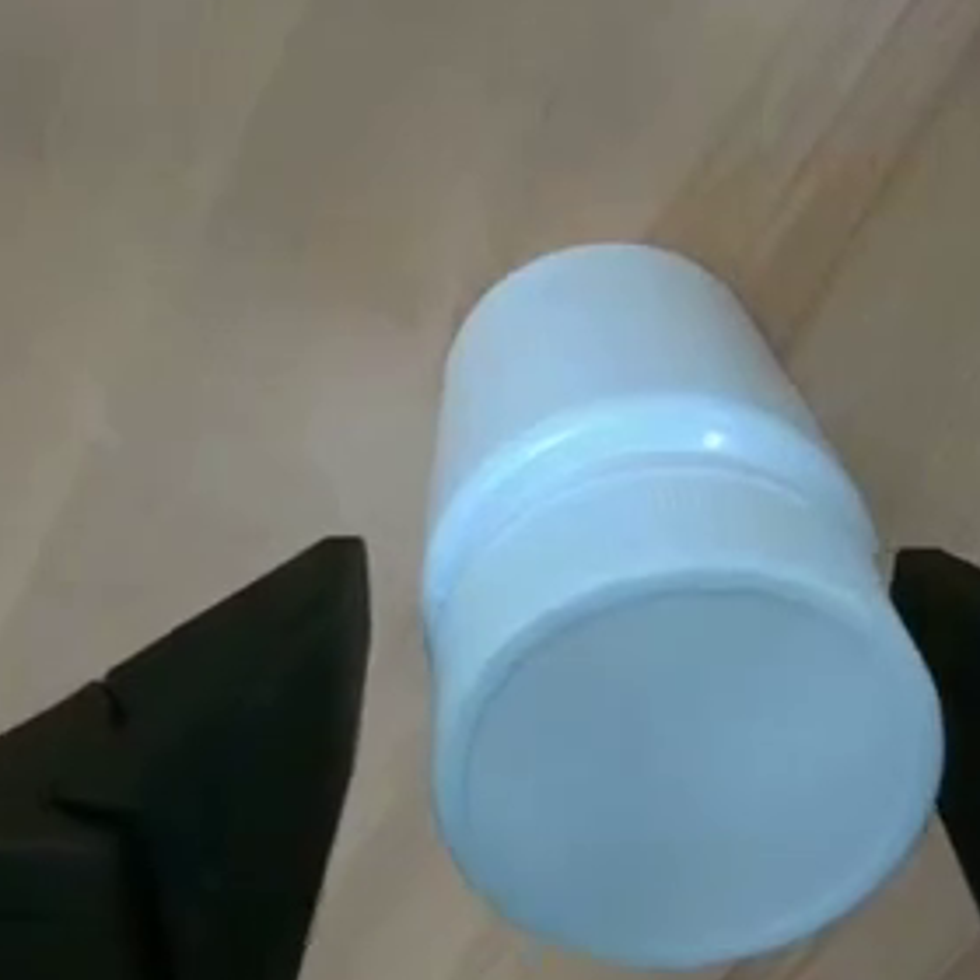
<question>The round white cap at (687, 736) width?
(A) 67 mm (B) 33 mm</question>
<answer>(B)</answer>
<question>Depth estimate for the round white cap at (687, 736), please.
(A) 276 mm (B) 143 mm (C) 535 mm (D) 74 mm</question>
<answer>(D)</answer>
